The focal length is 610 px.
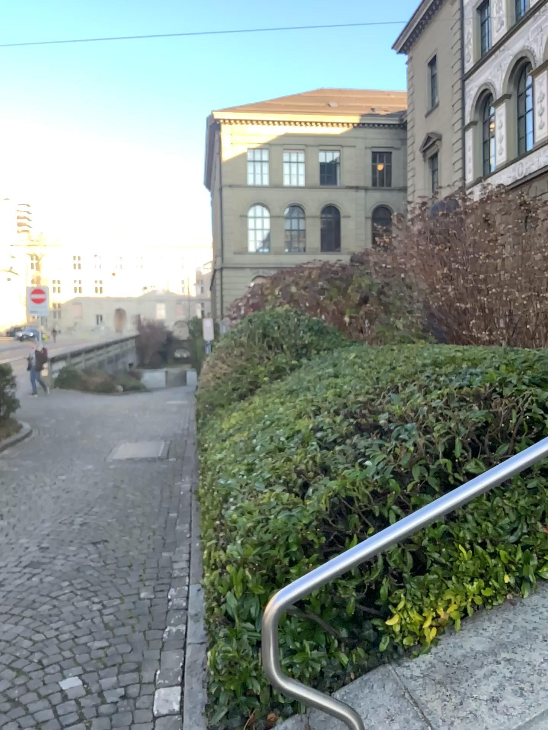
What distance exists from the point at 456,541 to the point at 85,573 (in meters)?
2.87

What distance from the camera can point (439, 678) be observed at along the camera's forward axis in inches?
86.1

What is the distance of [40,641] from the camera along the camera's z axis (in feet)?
11.1

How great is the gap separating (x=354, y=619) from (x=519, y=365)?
1.57 metres

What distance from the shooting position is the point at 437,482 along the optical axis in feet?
7.97

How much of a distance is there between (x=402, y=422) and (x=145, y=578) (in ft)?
7.67

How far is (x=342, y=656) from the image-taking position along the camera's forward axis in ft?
7.87

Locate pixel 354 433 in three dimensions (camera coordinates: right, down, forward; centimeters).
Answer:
(41, 39, 312)

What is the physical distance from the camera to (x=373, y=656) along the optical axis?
245cm

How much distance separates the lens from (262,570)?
2.48 metres

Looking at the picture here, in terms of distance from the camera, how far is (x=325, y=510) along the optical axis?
2.45m

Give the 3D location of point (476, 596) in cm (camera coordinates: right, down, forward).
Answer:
(82, 96, 245)

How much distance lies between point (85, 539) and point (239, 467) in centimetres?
206

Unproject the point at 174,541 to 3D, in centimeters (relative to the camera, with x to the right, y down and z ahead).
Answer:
(-80, 149, 495)

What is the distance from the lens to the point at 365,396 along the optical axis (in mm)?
3762

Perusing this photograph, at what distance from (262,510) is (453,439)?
2.87 ft

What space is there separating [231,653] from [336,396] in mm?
1883

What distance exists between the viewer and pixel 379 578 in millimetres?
2473
